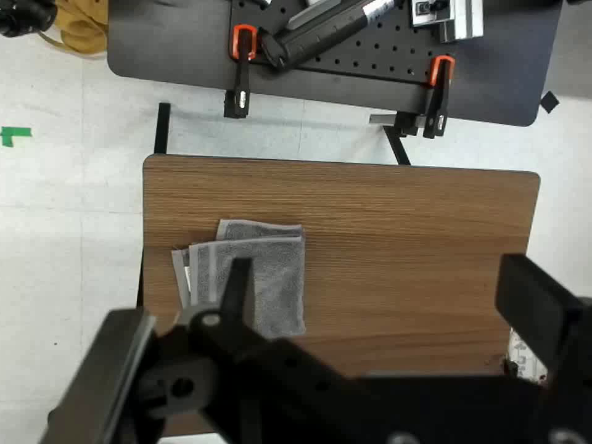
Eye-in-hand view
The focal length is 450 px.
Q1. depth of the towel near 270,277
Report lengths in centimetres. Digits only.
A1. 65.3

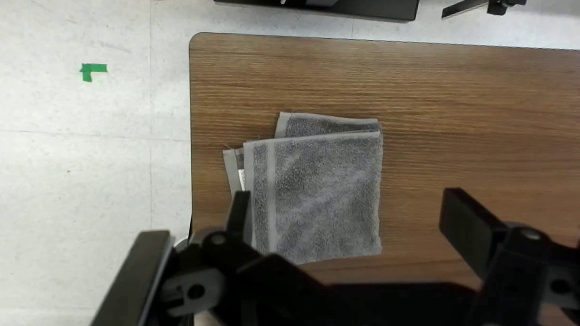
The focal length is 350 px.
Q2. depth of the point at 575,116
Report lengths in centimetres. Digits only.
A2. 44.9

